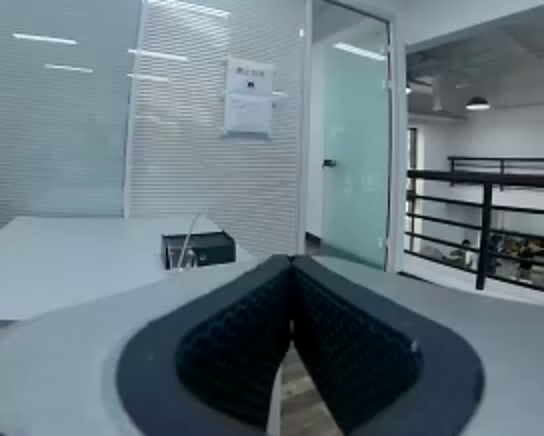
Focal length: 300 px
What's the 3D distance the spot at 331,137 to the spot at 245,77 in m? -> 0.84 metres
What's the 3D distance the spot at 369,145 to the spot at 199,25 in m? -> 1.62 metres
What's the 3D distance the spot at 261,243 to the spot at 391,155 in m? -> 1.37 metres
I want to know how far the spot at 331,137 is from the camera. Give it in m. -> 2.20 metres
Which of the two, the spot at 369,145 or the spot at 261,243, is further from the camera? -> The spot at 369,145
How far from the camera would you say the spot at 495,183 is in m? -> 2.02 metres
